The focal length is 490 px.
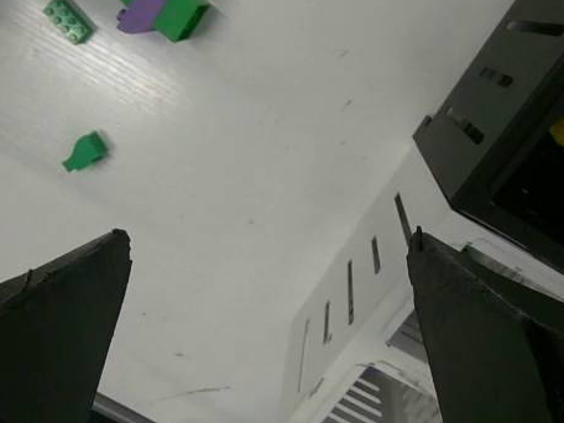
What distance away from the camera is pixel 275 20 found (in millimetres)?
337

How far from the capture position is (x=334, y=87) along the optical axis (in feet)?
1.15

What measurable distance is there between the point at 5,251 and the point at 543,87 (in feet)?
1.44

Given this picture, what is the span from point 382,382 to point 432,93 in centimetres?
23.0

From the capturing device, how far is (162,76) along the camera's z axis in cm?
36.1

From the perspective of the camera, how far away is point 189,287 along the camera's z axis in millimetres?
433

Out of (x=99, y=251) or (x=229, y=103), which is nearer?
(x=99, y=251)

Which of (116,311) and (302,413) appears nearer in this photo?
(116,311)

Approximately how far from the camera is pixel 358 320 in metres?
0.29

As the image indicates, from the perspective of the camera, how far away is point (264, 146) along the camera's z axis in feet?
1.23

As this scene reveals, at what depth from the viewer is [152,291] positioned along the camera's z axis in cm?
43.9

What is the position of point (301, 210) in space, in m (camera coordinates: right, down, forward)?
(0.015, -0.001, 0.393)

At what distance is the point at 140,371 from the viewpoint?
0.48m

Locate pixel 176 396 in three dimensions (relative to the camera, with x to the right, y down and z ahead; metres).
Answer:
(-0.103, 0.180, 0.485)

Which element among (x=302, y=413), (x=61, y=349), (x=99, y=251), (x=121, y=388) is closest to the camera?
(x=61, y=349)

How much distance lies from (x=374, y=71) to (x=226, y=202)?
15.4 cm

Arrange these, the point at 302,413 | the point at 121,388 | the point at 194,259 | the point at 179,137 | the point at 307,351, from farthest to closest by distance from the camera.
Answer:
the point at 121,388 → the point at 194,259 → the point at 179,137 → the point at 307,351 → the point at 302,413

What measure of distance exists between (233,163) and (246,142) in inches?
0.82

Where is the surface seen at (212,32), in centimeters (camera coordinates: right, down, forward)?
(-5.1, -12.9, 34.4)

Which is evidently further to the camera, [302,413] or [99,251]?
[302,413]

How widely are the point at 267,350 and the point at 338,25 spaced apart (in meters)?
0.29

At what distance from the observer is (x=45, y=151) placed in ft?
1.30

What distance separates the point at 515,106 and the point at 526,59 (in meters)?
0.04
